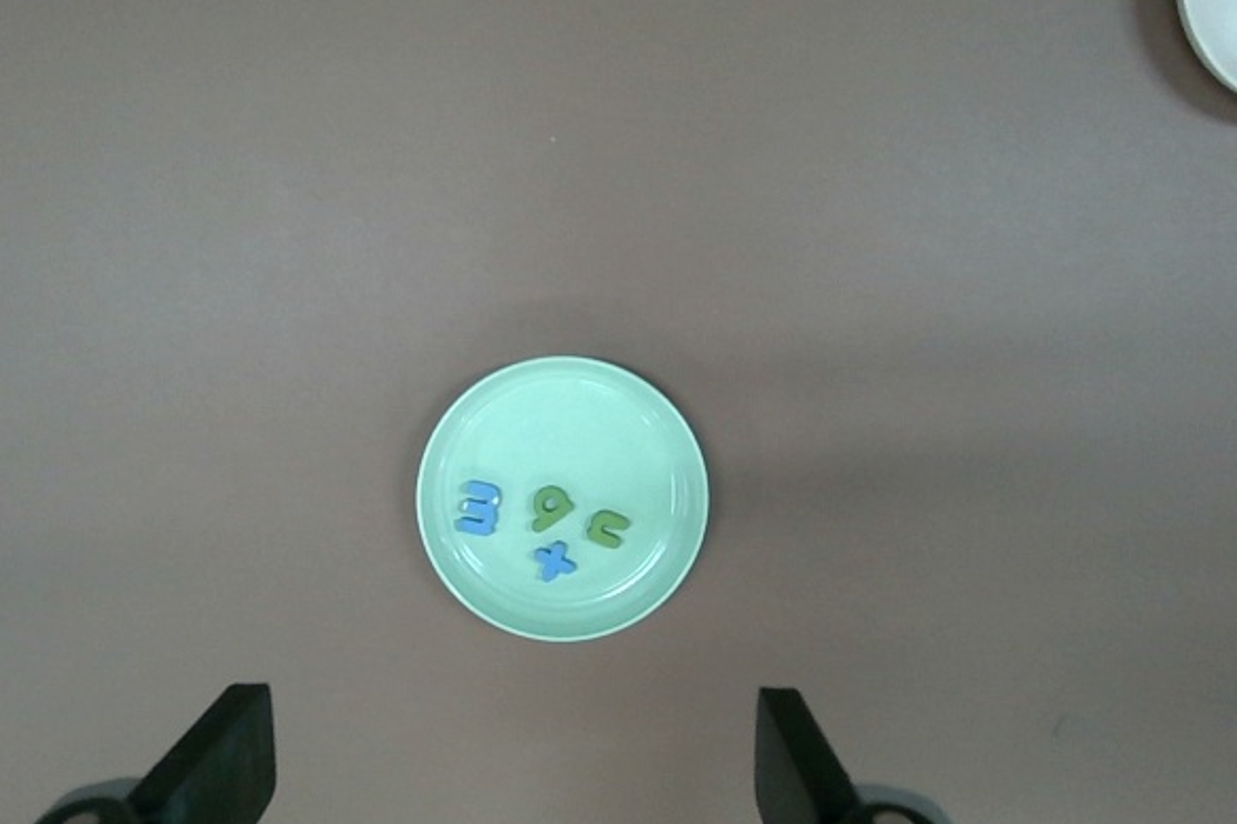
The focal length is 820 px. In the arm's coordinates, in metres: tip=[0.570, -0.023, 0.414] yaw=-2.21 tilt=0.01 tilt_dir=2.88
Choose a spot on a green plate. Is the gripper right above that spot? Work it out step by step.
Green plate: pixel (562, 477)
Where the gripper would land: (549, 452)
Offset right in the image ≈ 0.009 m
Offset up in the image ≈ -0.018 m
Image right, in the arm's axes = (cos(yaw), sin(yaw)) = (cos(-2.21), sin(-2.21)) = (-0.597, -0.803)
Image up, in the arm's axes = (-sin(yaw), cos(yaw)) = (0.803, -0.597)
Move = offset right × image right + offset up × image up = 0.009 × (-0.597, -0.803) + (-0.018) × (0.803, -0.597) = (-0.020, 0.004) m
New position = tip + move = (0.570, -0.023) + (-0.020, 0.004) = (0.550, -0.019) m
Length of the move = √((-0.020)² + 0.004²) = 0.02040 m
Lined up (within 0.02 m)? 0.02040 ≥ 0.02, so no
